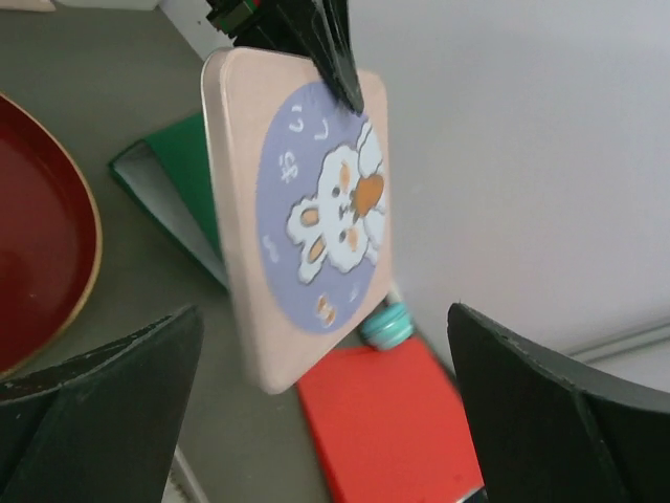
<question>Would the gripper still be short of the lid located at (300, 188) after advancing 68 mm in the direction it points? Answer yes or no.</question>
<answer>Yes.</answer>
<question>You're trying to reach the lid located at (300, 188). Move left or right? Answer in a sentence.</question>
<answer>Relative to the end effector, the lid located at (300, 188) falls on the left.</answer>
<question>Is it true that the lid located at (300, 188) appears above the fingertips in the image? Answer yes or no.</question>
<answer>Yes.</answer>
